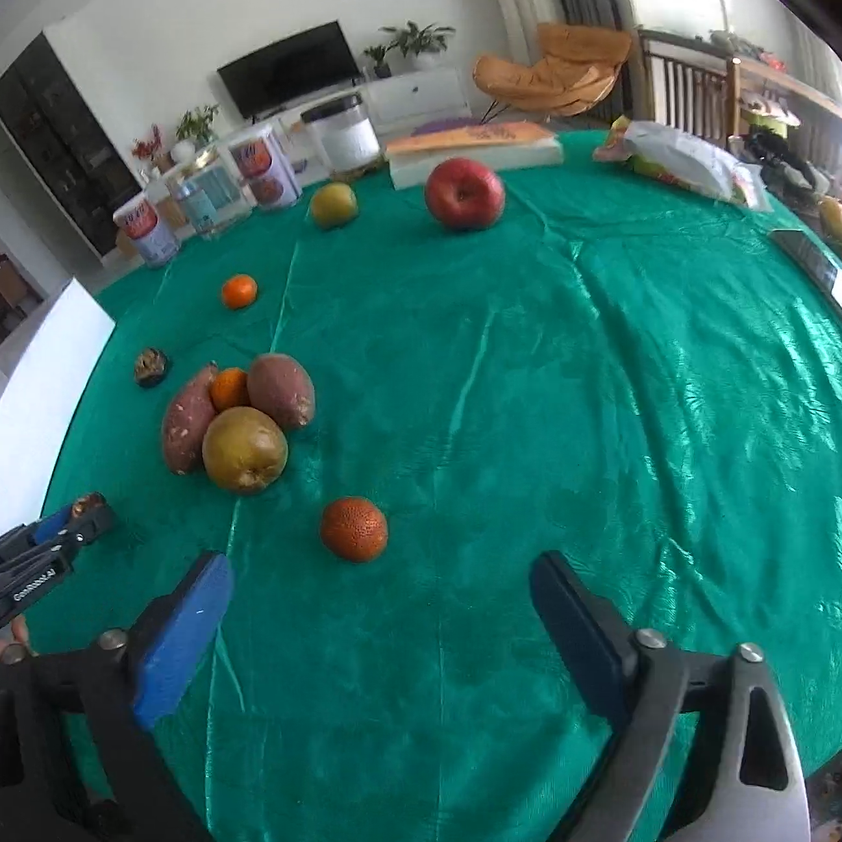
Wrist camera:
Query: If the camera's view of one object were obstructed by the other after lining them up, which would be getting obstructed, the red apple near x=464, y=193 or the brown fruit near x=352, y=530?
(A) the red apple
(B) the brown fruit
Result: (A) the red apple
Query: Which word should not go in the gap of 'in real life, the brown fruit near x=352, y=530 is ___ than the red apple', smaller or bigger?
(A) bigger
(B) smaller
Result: (A) bigger
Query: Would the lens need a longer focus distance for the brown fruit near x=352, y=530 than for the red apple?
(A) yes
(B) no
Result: (B) no
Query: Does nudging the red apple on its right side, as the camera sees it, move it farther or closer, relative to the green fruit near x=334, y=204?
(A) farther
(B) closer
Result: (B) closer
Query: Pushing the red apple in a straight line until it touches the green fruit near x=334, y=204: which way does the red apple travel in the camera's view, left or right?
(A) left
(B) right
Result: (A) left
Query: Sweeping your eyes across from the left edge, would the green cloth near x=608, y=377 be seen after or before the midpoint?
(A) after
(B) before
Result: (A) after
